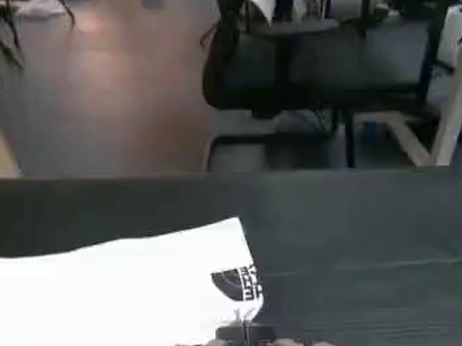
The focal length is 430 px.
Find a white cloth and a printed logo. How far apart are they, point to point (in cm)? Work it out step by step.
White cloth: at (48, 320), depth ≈ 23.6 cm
Printed logo: at (236, 283), depth ≈ 24.7 cm
Offset across the image ≈ 10.7 cm
Depth offset = 24.7 - 23.6 = 1.1 cm
Distance = √(offset across the image² + depth offset²) = √(10.7² + 1.1²) = 10.8 cm
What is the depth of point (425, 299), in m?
0.23
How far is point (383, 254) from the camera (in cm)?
25.4
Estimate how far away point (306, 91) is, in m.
1.29
